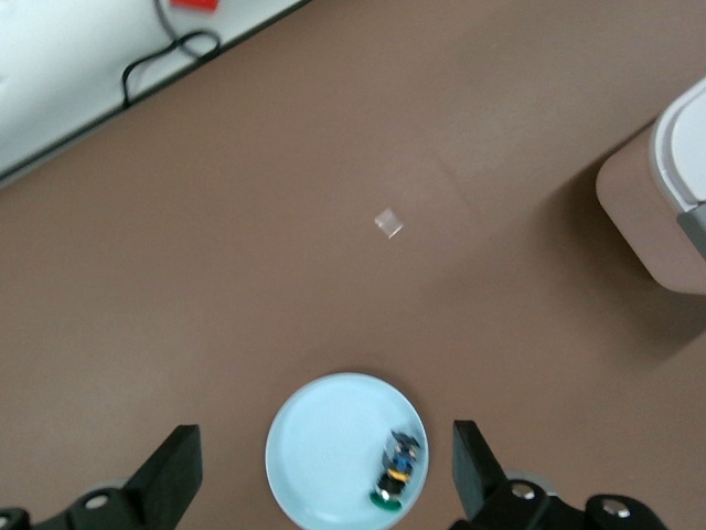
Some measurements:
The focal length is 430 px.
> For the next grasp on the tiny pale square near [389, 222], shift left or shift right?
Right.
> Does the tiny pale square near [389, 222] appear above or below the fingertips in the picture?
Above.
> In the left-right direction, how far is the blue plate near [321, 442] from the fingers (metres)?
Left by 0.031 metres.
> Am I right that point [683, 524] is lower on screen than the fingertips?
Yes.
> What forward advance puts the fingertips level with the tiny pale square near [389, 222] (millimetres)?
363 millimetres.
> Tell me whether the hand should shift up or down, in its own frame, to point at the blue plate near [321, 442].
Down.
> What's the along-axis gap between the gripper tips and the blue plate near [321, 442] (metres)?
0.317 metres.
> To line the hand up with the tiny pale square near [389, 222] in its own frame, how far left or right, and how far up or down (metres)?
Right by 0.050 metres, up by 0.088 metres.
